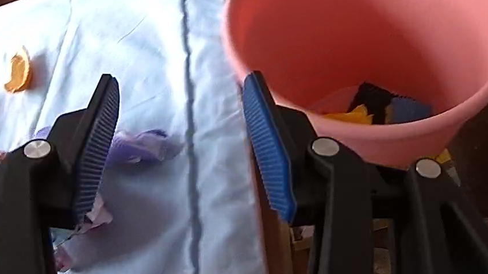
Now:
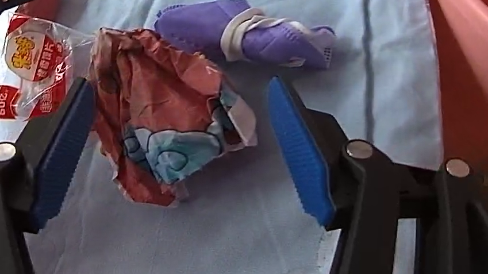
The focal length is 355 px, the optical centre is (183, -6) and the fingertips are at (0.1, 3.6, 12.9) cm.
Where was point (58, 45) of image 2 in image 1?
out of view
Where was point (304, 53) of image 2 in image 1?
[138, 153]
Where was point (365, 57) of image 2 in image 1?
[188, 148]
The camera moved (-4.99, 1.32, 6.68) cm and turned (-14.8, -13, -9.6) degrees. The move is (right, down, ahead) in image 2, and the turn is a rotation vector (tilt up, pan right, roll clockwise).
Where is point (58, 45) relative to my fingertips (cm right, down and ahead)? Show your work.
Same point in image 1: out of view, so can't triangulate
Depth ≈ 22.7 cm
Right of the camera ≈ -8.4 cm
Down from the camera ≈ 3.4 cm
Offset = (right, down, depth) − fingertips = (-8.4, 3.4, 22.7) − (0.1, 3.6, 12.9) = (-8.5, -0.2, 9.8) cm
Is that point where the fingertips would close? no
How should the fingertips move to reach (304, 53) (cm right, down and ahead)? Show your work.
Same point in image 1: (138, 153)
Lens distortion: too large to triangulate
Depth ≈ 16.0 cm
Right of the camera ≈ 5.7 cm
Down from the camera ≈ 2.8 cm
Offset = (right, down, depth) − fingertips = (5.7, 2.8, 16.0) − (0.1, 3.6, 12.9) = (5.6, -0.8, 3.1) cm
Is that point where the fingertips would close? no
